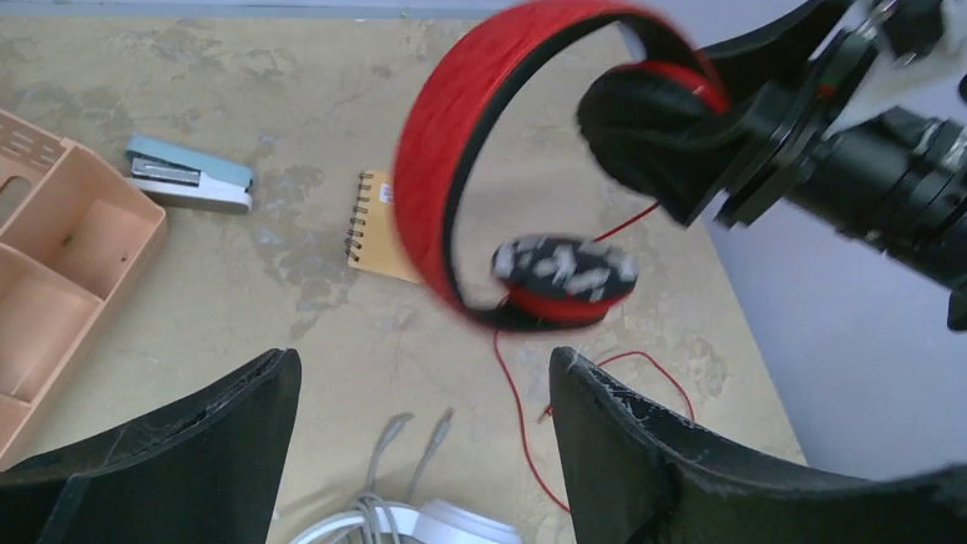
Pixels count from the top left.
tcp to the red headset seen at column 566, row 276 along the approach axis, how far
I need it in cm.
13.1 cm
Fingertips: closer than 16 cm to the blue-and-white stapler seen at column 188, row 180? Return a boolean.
False
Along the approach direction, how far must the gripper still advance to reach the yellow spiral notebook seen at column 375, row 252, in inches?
11.0 in
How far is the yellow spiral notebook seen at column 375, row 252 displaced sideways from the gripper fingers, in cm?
Left by 6.5 cm
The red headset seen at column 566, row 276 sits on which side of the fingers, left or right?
Right
